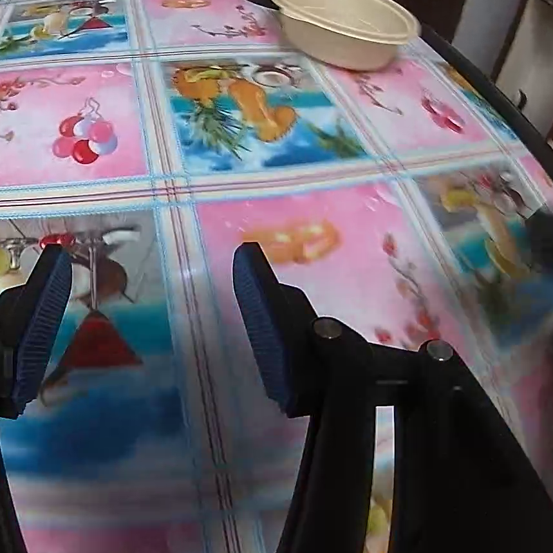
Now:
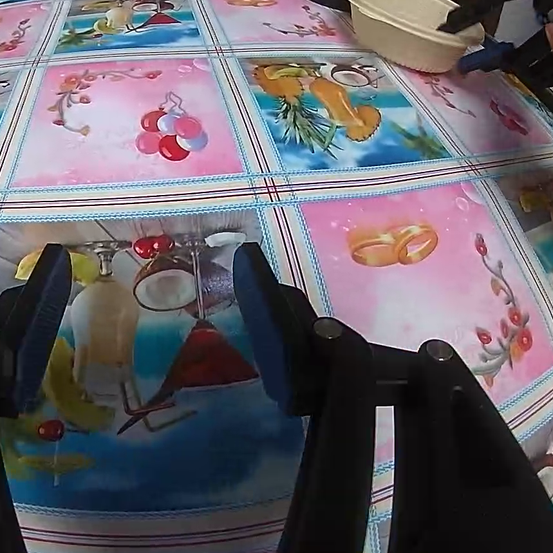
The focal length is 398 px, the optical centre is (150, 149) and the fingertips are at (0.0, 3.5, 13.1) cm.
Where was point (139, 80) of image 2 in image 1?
[63, 86]
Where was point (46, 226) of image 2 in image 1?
out of view
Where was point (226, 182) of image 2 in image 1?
[129, 184]
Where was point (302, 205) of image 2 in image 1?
[199, 205]
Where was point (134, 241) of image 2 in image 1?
[41, 238]
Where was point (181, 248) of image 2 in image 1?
[81, 245]
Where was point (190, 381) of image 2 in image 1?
[82, 364]
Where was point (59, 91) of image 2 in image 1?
out of view
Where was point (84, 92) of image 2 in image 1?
[13, 99]
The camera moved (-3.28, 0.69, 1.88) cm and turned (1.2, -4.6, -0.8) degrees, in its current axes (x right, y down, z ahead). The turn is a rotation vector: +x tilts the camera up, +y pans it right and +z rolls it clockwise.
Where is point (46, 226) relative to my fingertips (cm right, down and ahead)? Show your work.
Same point in image 1: out of view, so can't triangulate
Estimated depth: about 18.3 cm
Right of the camera: about -5.0 cm
Down from the camera: about 3.7 cm
From the fingertips = (right, down, depth) - fingertips = (-5.0, 3.7, 18.3) - (0.0, 3.5, 13.1) = (-5.0, 0.2, 5.2) cm
Would the fingertips close on that exact spot? no
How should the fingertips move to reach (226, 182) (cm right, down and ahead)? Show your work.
Same point in image 1: (129, 184)
Lens distortion: small
With the camera's turn undone = (129, 184) rotated by (-1.2, 4.6, 0.8) degrees = (160, 192)
Parallax in x = 160 - 226 = -66 px
Pixels from centre = 160 - 150 = 10 px
Depth = (focal length * move right - pixels from centre * move ahead) / parallax = (398 * (-3.28) - 10 * 1.88) / (-66) = (-1305.44 - 18.8) / (-66) = -1324.24 / (-66) = 20.1 cm
Right of the camera = (x - centre x) * depth / focal length = (226 - 150) * 20.1 / 398 = 3.8 cm
Down from the camera = (y - centre y) * depth / focal length = (182 - 149) * 20.1 / 398 = 1.7 cm
From the fingertips = (right, down, depth) - fingertips = (3.8, 1.7, 20.1) - (0.0, 3.5, 13.1) = (3.8, -1.8, 7.0) cm
Would the fingertips close on that exact spot? no
